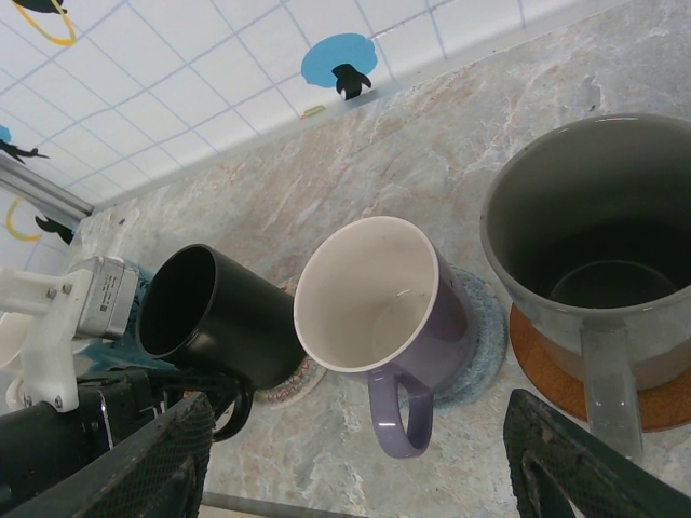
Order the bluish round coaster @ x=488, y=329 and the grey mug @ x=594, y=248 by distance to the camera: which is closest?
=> The grey mug
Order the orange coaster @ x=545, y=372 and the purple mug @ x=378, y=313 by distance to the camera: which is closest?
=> The orange coaster
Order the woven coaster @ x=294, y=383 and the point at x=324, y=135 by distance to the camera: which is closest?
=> The woven coaster @ x=294, y=383
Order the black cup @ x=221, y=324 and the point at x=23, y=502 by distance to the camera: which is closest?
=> The point at x=23, y=502
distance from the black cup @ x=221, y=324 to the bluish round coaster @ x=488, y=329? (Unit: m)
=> Approx. 0.166 m
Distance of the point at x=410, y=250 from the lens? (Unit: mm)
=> Approx. 247 mm
